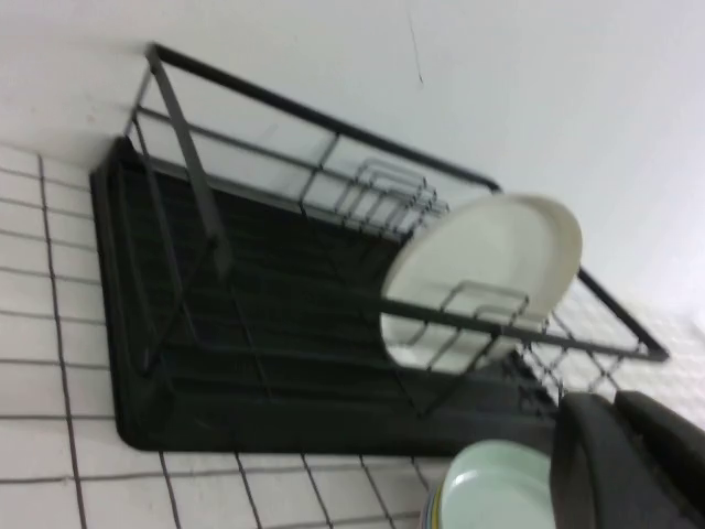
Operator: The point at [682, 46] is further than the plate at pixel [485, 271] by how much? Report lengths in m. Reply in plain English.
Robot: The point at [682, 46] is farther by 0.156 m.
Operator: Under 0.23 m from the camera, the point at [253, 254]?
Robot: no
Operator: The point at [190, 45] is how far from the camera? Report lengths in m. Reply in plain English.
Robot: Estimated at 0.507 m.
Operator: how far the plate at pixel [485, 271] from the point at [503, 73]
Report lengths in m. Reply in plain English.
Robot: Straight line: 0.216 m.
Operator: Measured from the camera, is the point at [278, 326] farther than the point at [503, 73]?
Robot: no
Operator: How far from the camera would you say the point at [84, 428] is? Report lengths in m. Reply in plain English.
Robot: 0.366 m from the camera.
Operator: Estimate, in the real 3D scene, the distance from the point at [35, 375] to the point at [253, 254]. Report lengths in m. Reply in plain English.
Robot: Somewhere around 0.222 m.
